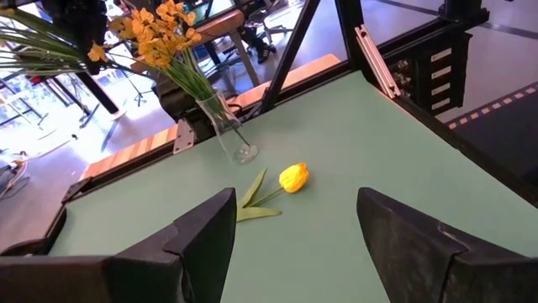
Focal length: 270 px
> Robot, how far forward along the gripper's pointing direction is the green stem at (261, 201) from your fingertips?
27.3 centimetres from the fingertips.
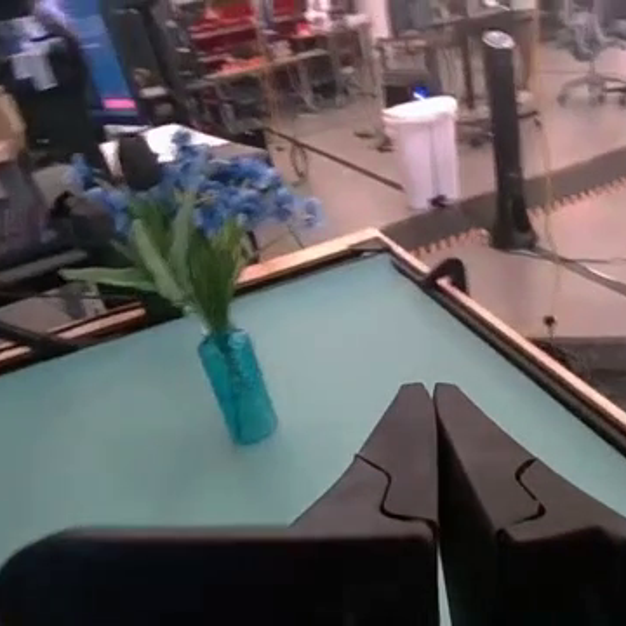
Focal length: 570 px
> Robot, how far forward along the gripper's pointing direction is the long leaf at (120, 277) from your fingertips?
34.3 centimetres from the fingertips.
